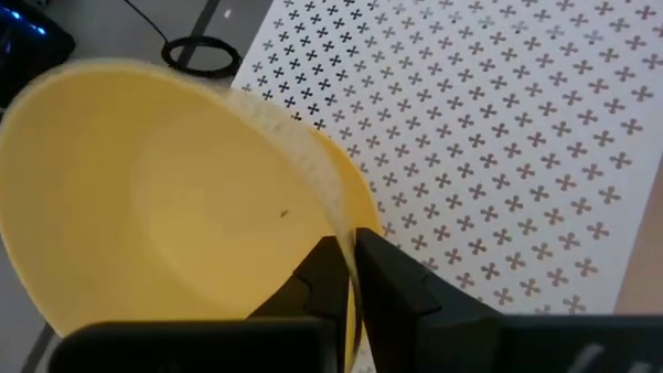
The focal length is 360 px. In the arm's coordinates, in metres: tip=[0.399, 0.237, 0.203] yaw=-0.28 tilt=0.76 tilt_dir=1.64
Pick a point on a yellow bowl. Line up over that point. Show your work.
Yellow bowl: pixel (178, 196)
Where the gripper would land: (377, 264)
Error right in the picture: about -0.071 m
Error up in the picture: about 0.023 m
Picture right, in the arm's axes = (cos(yaw), sin(yaw)) = (cos(-0.28), sin(-0.28)) = (0.961, -0.276)
Picture up, in the arm's axes = (-sin(yaw), cos(yaw)) = (0.276, 0.961)
Move = error right * picture right + error up * picture up = -0.071 * (0.961, -0.276) + 0.023 * (0.276, 0.961) = (-0.062, 0.042) m
New position = tip + move = (0.399, 0.237) + (-0.062, 0.042) = (0.337, 0.279) m
Distance to move = sqrt((-0.062)^2 + 0.042^2) = 0.075 m
Lined up already (within 0.02 m)? 0.075 >= 0.02, so no
